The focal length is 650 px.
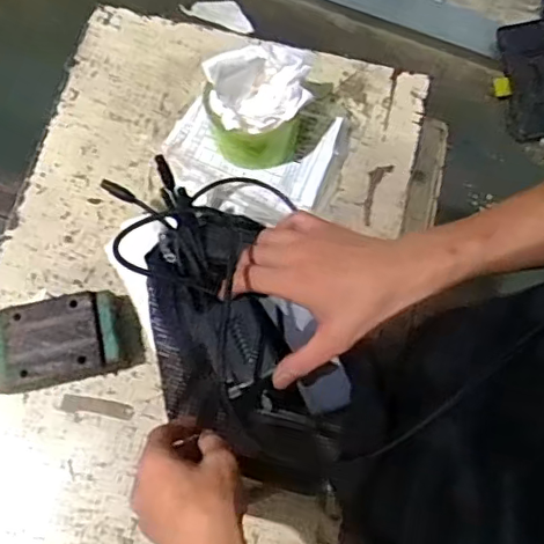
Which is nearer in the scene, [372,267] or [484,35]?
[372,267]

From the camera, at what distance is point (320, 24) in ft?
5.687

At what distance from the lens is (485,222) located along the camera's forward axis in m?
0.461

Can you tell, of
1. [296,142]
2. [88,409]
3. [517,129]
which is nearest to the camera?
[88,409]

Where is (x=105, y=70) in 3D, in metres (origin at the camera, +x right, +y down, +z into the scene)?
(-0.180, -0.218, 0.688)

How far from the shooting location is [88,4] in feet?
5.869

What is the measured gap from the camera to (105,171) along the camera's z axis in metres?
0.656

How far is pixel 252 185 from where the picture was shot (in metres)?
0.644

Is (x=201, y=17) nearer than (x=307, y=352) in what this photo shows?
No

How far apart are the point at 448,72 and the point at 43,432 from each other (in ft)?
4.559

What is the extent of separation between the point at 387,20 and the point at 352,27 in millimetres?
95

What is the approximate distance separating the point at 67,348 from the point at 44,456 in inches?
4.08

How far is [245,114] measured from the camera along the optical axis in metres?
0.608

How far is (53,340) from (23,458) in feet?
0.370

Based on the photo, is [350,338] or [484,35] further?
[484,35]

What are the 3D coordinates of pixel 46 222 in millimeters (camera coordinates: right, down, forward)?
(-224, -49, 642)

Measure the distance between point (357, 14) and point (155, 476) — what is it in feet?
5.026

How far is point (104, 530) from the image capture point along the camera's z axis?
0.576 metres

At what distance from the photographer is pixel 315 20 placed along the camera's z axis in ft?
5.674

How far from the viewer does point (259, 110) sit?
61.4cm

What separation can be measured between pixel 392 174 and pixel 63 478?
0.425 meters

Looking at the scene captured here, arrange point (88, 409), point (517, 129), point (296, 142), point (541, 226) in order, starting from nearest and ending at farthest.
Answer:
point (541, 226) < point (88, 409) < point (296, 142) < point (517, 129)

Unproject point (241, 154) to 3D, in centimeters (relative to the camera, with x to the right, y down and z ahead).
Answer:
(-3.2, -12.1, 65.9)
